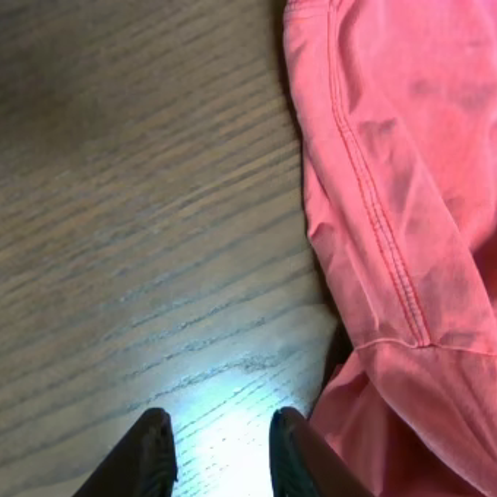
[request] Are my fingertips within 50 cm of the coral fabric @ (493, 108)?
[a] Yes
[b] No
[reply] [a]
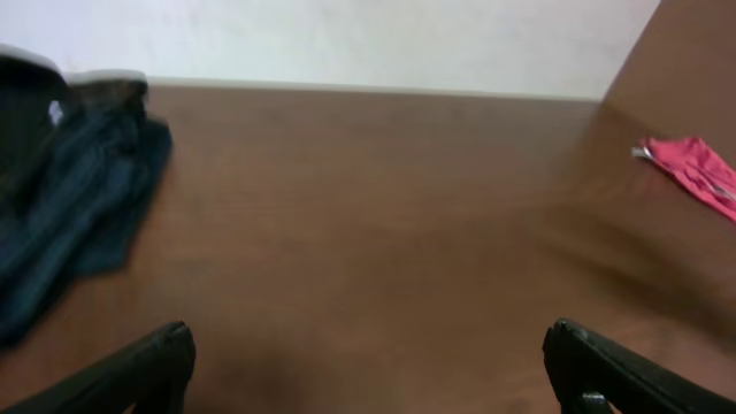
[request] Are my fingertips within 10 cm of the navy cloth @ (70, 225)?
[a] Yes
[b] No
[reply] [b]
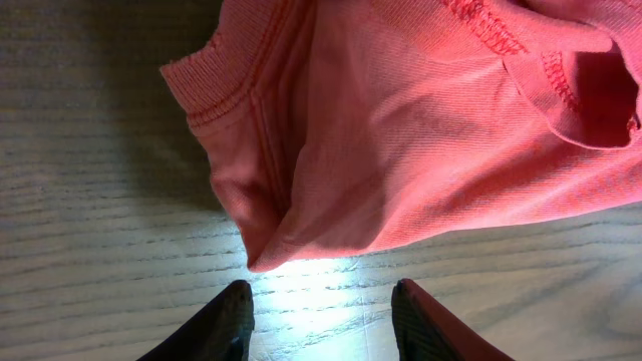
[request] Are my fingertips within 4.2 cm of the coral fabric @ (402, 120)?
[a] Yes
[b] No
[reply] [b]
